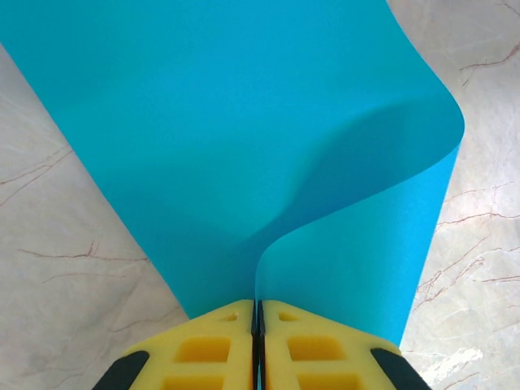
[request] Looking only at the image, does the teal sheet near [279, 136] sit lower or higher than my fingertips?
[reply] In the image, the teal sheet near [279, 136] appears higher than the fingertips.
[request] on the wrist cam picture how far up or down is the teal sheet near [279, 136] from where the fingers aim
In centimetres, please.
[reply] In the wrist view, the vertical jog that puts the tool tip in line with the teal sheet is 4.7 centimeters up.
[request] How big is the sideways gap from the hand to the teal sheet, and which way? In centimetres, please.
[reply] Laterally, the teal sheet lies away from the gripper tips by 0.6 centimeters right.
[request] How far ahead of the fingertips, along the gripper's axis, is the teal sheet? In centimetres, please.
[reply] In the gripper's forward direction, the gap from the tips to the teal sheet measures 2.2 centimeters.
